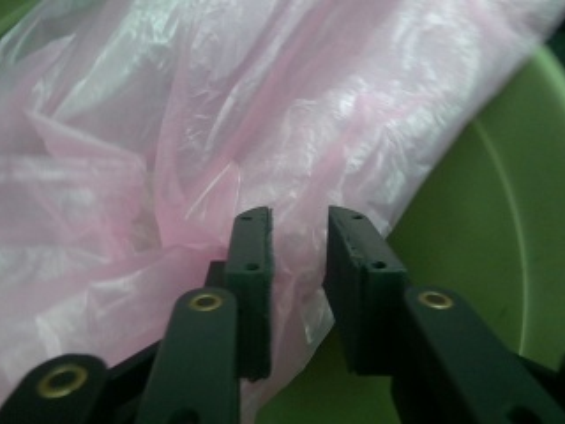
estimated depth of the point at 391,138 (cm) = 11
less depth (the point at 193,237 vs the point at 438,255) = point at 193,237
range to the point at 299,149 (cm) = 12
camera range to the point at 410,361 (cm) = 7
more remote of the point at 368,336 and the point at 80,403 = point at 368,336
